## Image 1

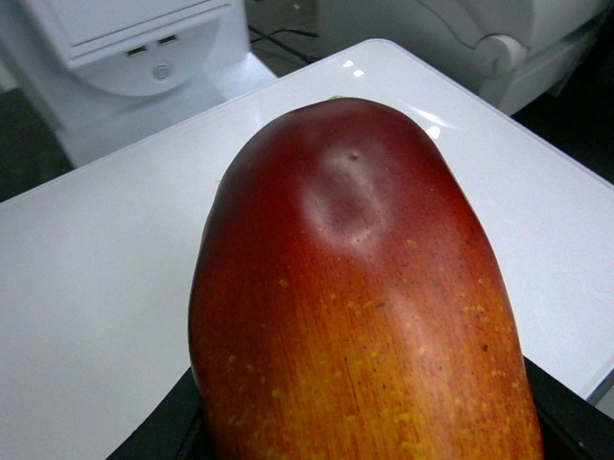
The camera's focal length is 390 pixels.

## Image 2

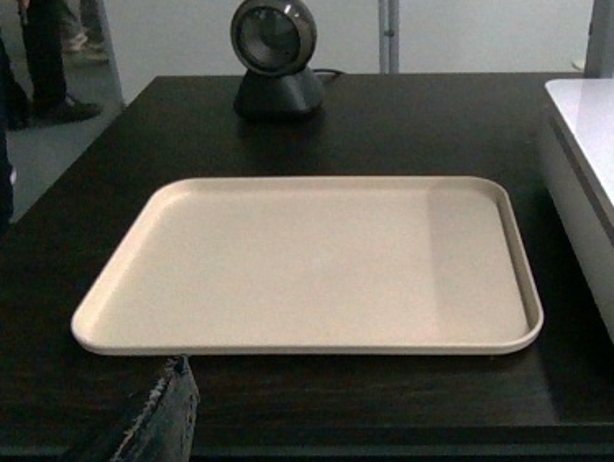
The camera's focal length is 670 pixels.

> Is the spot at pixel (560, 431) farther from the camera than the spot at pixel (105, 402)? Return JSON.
{"answer": false}
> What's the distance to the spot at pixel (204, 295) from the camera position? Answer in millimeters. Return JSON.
{"answer_mm": 478}
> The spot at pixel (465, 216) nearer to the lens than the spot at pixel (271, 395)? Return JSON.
{"answer": false}
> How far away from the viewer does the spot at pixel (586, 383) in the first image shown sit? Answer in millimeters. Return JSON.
{"answer_mm": 175}
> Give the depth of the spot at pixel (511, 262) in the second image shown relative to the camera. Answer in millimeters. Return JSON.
{"answer_mm": 472}
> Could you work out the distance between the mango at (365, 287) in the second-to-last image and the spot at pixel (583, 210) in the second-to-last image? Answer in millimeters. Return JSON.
{"answer_mm": 230}
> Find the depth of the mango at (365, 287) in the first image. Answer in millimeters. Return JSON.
{"answer_mm": 61}
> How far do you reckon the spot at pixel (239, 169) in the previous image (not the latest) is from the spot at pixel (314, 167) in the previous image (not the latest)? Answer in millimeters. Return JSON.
{"answer_mm": 21}
